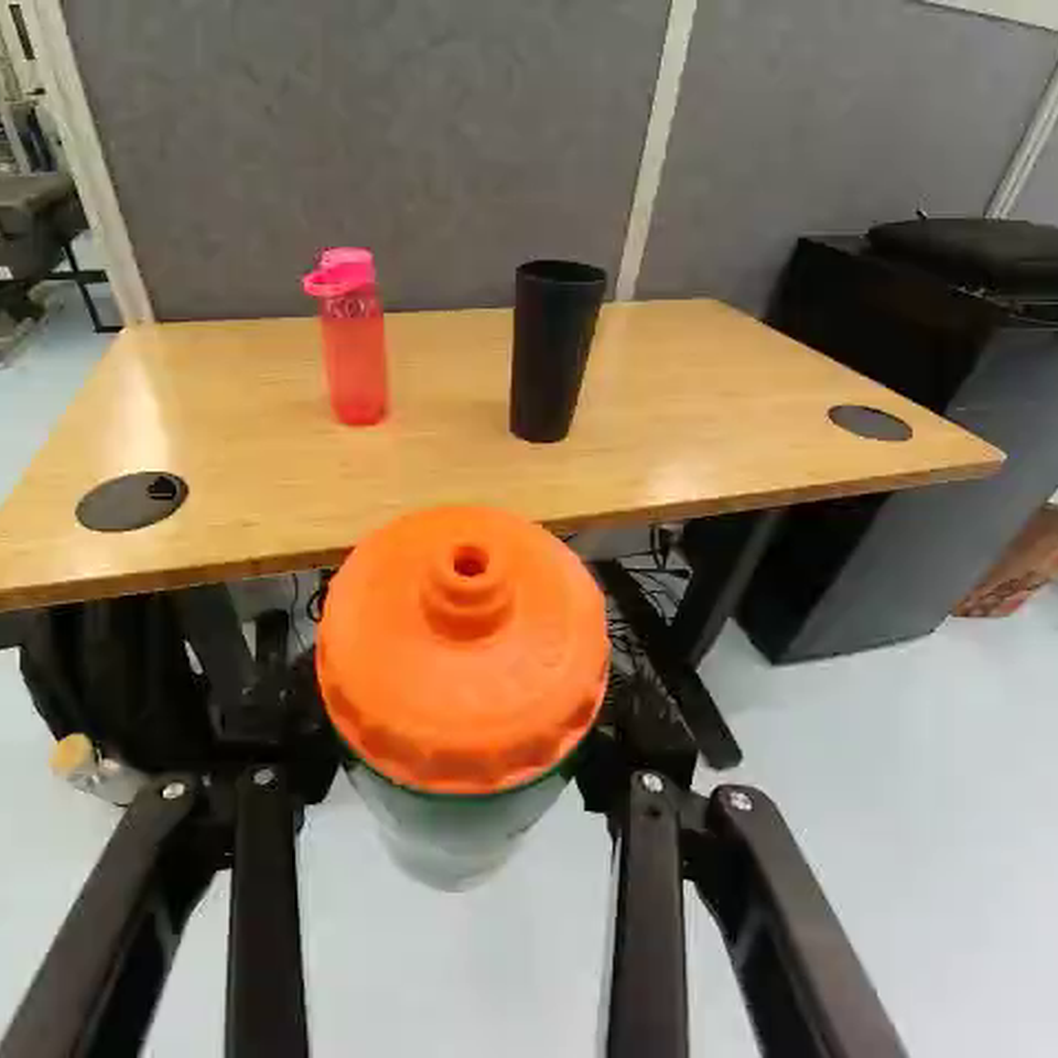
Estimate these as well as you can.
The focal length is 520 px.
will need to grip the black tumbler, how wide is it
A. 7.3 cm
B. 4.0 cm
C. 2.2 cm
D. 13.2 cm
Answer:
A.
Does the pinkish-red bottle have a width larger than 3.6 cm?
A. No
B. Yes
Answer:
B.
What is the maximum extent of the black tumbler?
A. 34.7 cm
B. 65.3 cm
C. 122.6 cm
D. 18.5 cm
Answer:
D.
